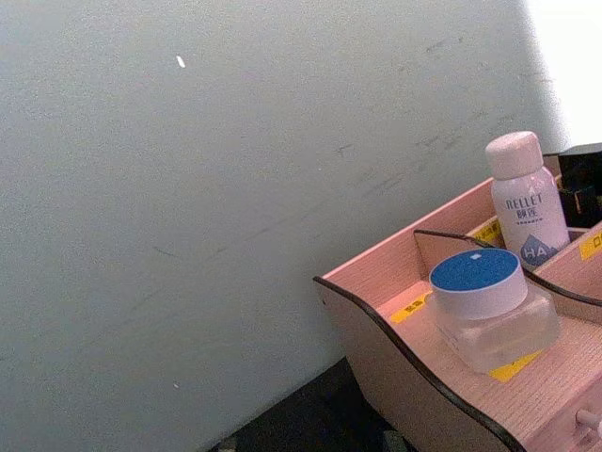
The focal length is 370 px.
Pick the nearer of the spot at x=245, y=47 and the spot at x=305, y=246.
spot at x=245, y=47

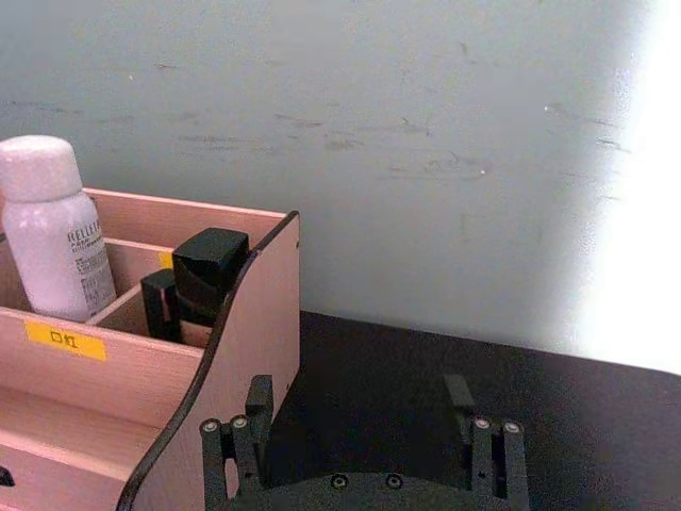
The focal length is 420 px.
Pick the nearer of the spot at x=288, y=408 and the spot at x=135, y=163.
spot at x=288, y=408

